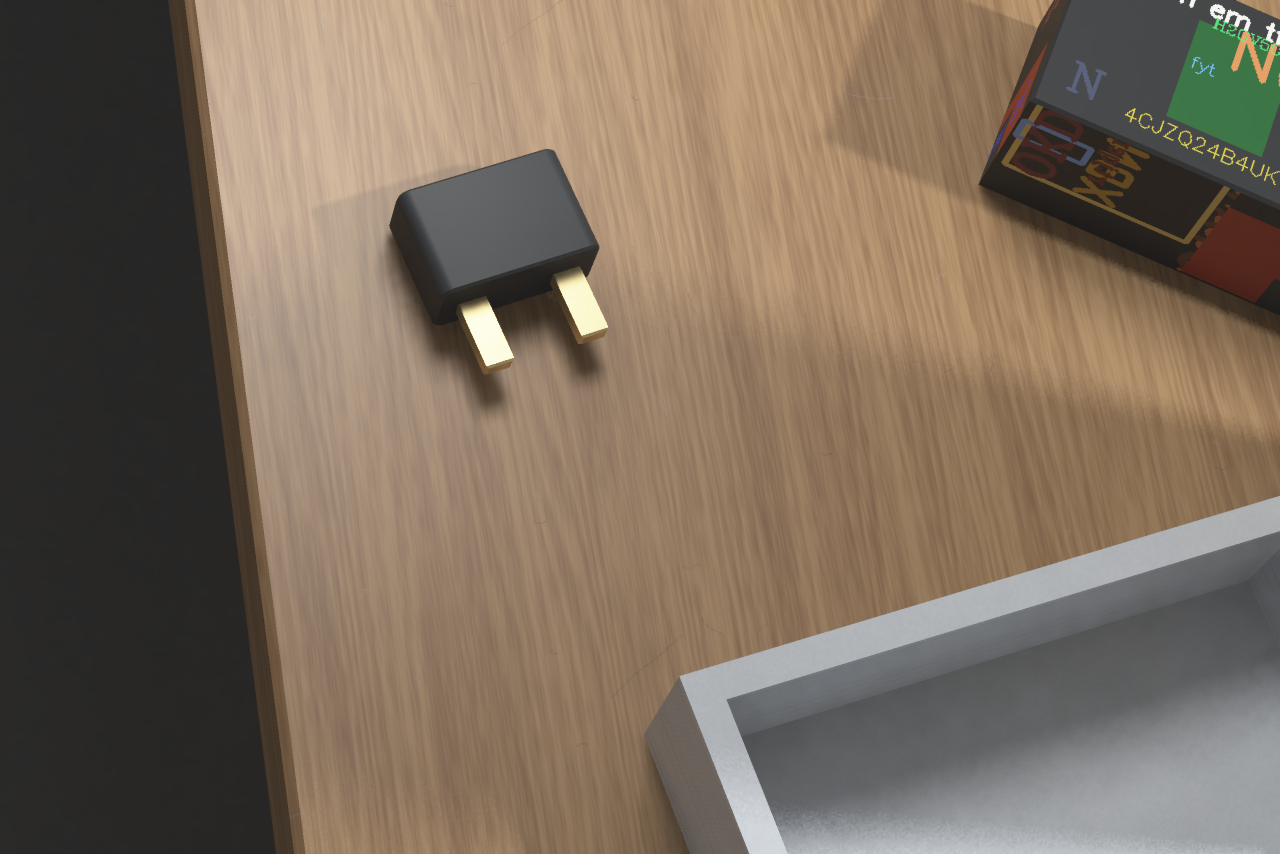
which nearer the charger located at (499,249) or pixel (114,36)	the charger located at (499,249)
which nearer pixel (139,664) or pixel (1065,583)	pixel (1065,583)
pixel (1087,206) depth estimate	29 inches
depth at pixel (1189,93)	29 inches
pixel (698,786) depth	26 inches
